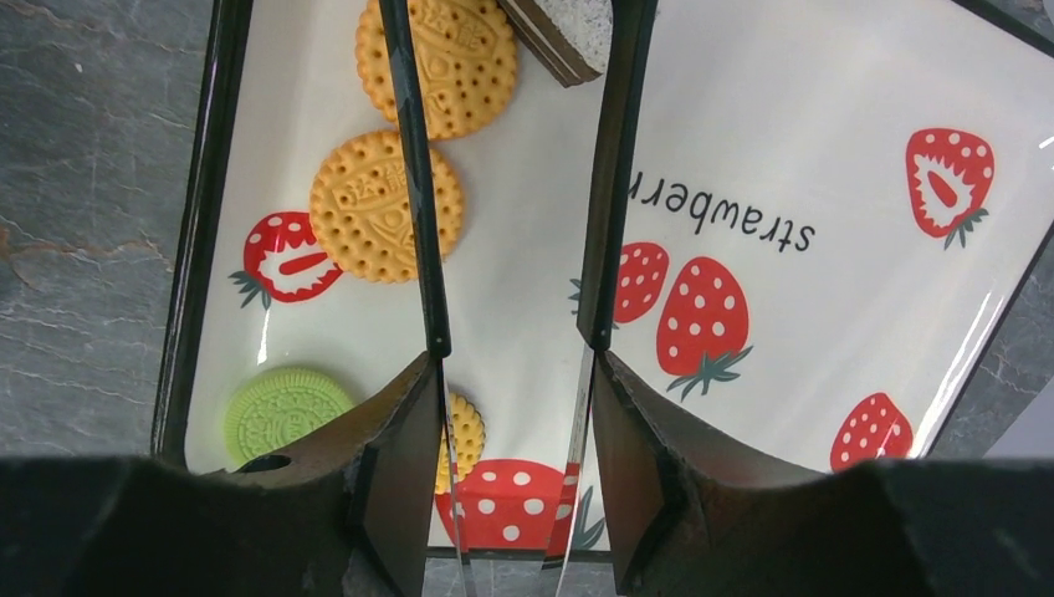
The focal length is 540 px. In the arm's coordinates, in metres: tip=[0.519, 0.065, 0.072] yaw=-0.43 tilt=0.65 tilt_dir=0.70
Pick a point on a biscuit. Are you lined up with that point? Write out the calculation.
Biscuit: at (459, 27)
Where the gripper would land if lowered straight down: (475, 303)
Error right in the image ≈ -0.006 m
Error up in the image ≈ 0.090 m
Image right, in the arm's axes = (cos(yaw), sin(yaw)) = (cos(-0.43), sin(-0.43)) = (0.909, -0.417)
Image up, in the arm's axes = (-sin(yaw), cos(yaw)) = (0.417, 0.909)
Move = error right × image right + error up × image up = -0.006 × (0.909, -0.417) + 0.090 × (0.417, 0.909) = (0.032, 0.084) m
Goal = tip + move = (0.519, 0.065) + (0.032, 0.084) = (0.551, 0.149) m
Distance to move = √(0.032² + 0.084²) = 0.090 m
Lined up (within 0.02 m)? 0.090 ≥ 0.02, so no
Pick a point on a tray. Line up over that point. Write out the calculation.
Tray: at (839, 220)
Where the gripper would land if lowered straight down: (475, 303)
Error right in the image ≈ 0.163 m
Error up in the image ≈ 0.024 m
Image right, in the arm's axes = (cos(yaw), sin(yaw)) = (cos(-0.43), sin(-0.43)) = (0.909, -0.417)
Image up, in the arm's axes = (-sin(yaw), cos(yaw)) = (0.417, 0.909)
Move = error right × image right + error up × image up = 0.163 × (0.909, -0.417) + 0.024 × (0.417, 0.909) = (0.158, -0.046) m
Goal = tip + move = (0.519, 0.065) + (0.158, -0.046) = (0.677, 0.019) m
Distance to move = √(0.158² + (-0.046)²) = 0.165 m
Lined up before moving (within 0.02 m)? 0.165 ≥ 0.02, so no
